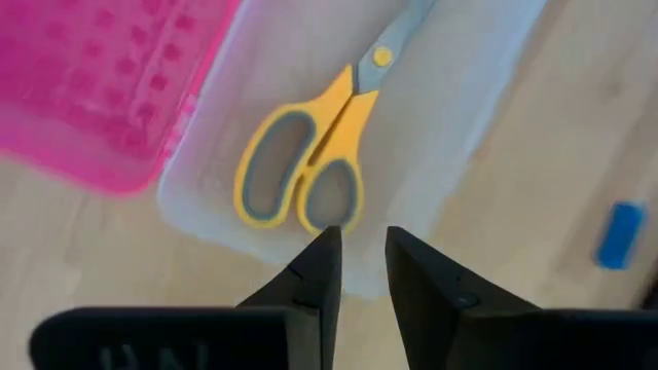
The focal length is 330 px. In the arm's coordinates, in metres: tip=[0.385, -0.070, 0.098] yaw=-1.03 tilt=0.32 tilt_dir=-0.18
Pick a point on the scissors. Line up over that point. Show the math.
Scissors: at (334, 114)
Spot straight below the gripper: (317, 205)
Gap right in the picture ≈ 0.009 m
Gap up in the picture ≈ 0.053 m
Picture right, in the arm's axes = (cos(yaw), sin(yaw)) = (cos(-1.03), sin(-1.03)) = (0.515, -0.857)
Picture up, in the arm's axes = (-sin(yaw), cos(yaw)) = (0.857, 0.515)
Move = gap right × picture right + gap up × picture up = 0.009 × (0.515, -0.857) + 0.053 × (0.857, 0.515) = (0.050, 0.020) m
New position = tip + move = (0.385, -0.070) + (0.050, 0.020) = (0.435, -0.050) m
Distance to move = √(0.050² + 0.020²) = 0.054 m
Already lined up (within 0.02 m)? 0.054 ≥ 0.02, so no
